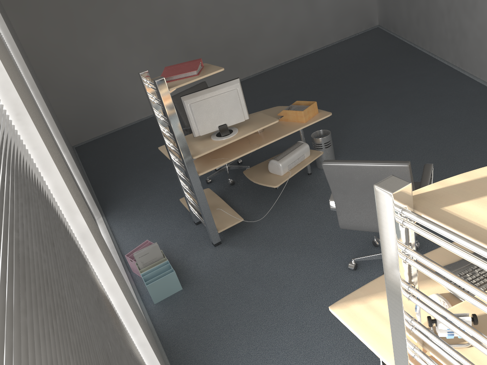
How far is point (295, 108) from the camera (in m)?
3.952
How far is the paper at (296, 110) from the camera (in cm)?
399.1
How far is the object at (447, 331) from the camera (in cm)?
143.9
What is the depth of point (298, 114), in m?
3.979
